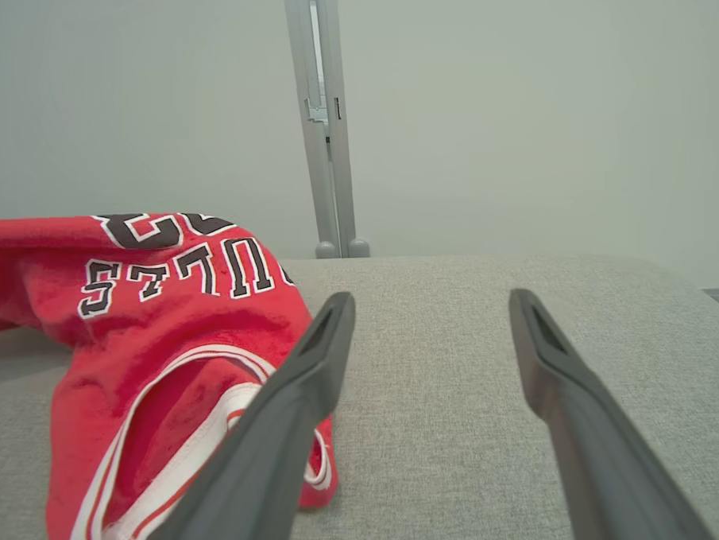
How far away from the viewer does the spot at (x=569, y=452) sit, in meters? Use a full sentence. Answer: The z-distance from the camera to the spot at (x=569, y=452) is 0.066 m.
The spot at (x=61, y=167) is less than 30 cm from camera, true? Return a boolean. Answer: false
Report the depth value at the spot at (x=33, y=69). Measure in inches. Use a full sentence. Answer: The spot at (x=33, y=69) appears at a camera distance of 23.6 in.
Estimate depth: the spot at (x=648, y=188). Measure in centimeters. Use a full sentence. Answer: The spot at (x=648, y=188) has a depth from the camera of 69.3 cm.
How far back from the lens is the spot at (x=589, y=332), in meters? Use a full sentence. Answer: From the lens, the spot at (x=589, y=332) is about 0.301 m away.
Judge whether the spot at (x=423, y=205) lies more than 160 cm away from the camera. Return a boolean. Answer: false
